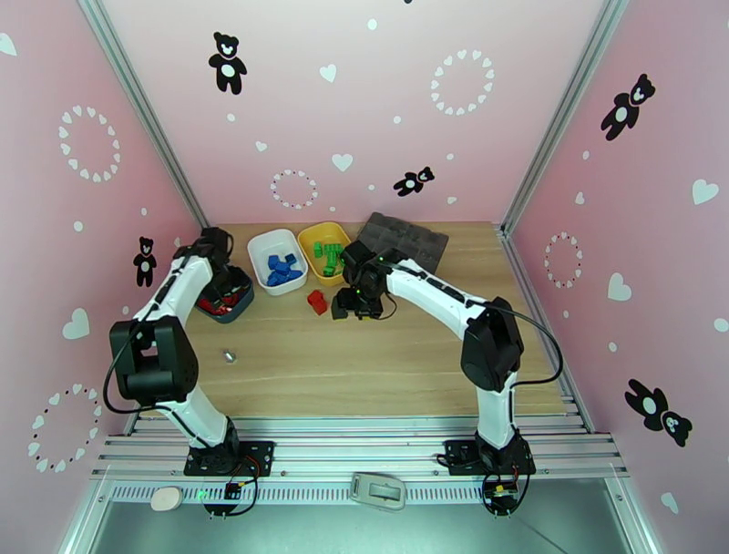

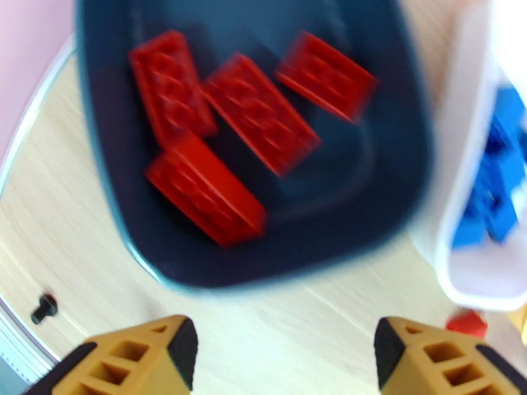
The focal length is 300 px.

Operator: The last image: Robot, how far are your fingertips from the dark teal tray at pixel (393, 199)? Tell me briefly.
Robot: About 9.6 cm from the dark teal tray at pixel (393, 199).
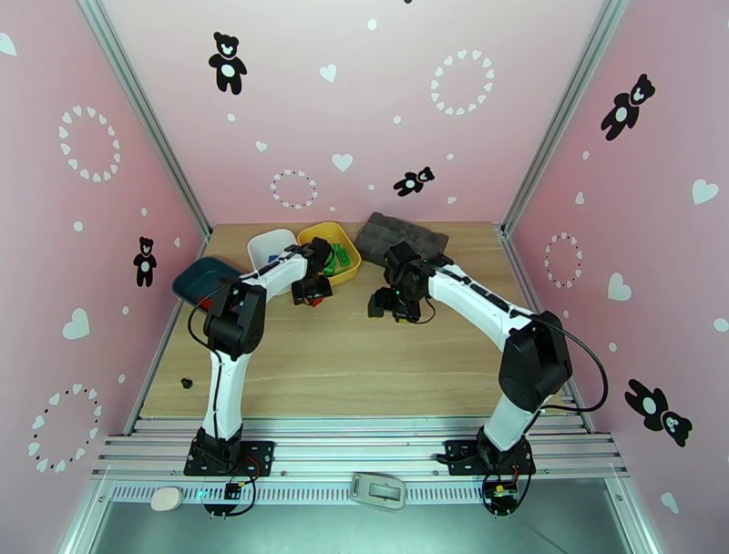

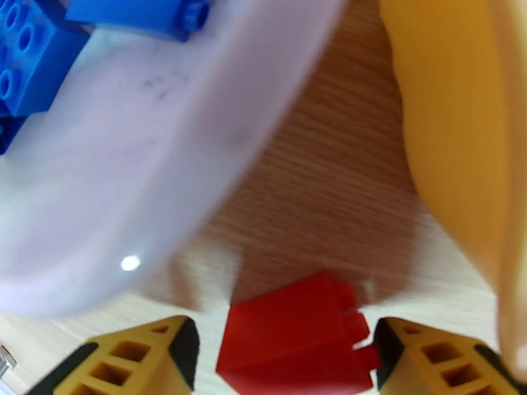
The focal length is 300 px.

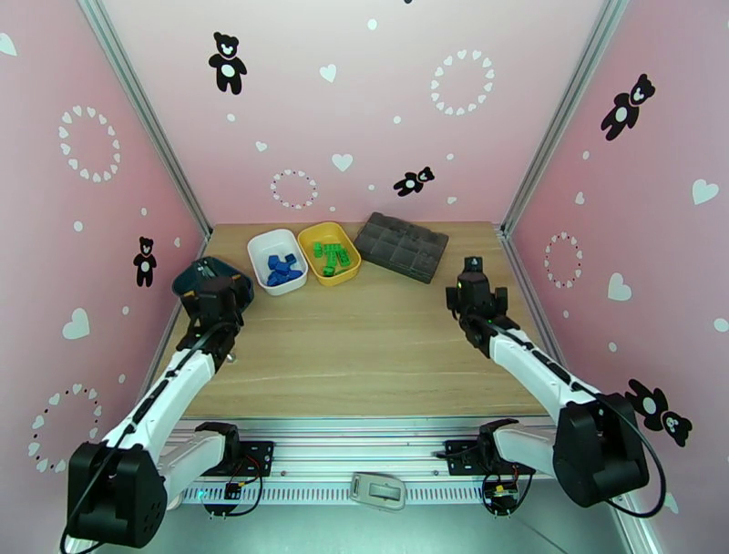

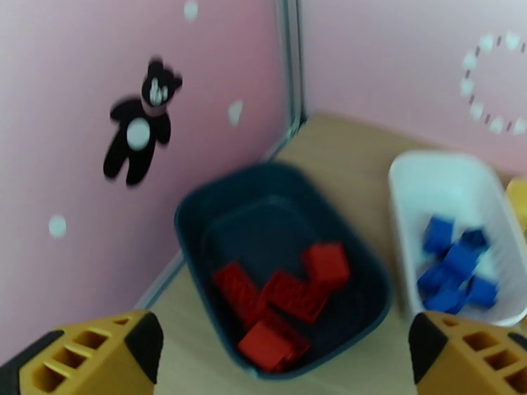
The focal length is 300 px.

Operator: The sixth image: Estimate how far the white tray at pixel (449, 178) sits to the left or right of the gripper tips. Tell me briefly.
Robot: Roughly 24.0 cm right for the white tray at pixel (449, 178).
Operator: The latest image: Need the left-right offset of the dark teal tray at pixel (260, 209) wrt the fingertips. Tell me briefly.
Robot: Just about 3.2 cm left.
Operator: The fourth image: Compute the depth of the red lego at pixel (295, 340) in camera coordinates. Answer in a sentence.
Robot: The camera is 7.0 cm from the red lego at pixel (295, 340).
